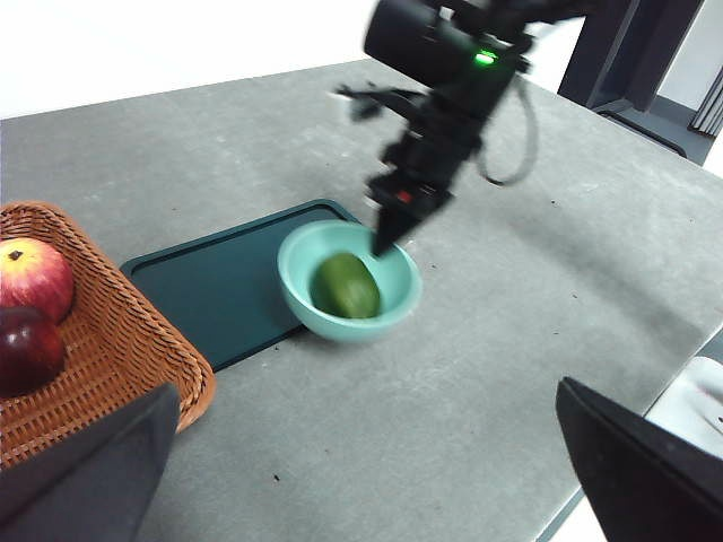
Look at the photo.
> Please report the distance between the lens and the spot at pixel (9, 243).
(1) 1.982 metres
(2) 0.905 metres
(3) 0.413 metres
(3)
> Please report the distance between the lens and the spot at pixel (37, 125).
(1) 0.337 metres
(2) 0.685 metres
(2)
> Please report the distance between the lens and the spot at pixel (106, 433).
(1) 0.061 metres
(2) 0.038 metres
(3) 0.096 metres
(3)
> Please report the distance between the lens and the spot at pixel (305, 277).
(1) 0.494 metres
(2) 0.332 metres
(1)
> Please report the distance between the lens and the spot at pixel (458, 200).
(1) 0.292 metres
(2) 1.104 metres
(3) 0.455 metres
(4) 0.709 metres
(4)
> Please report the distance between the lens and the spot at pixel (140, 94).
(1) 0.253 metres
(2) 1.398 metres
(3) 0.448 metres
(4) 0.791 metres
(4)
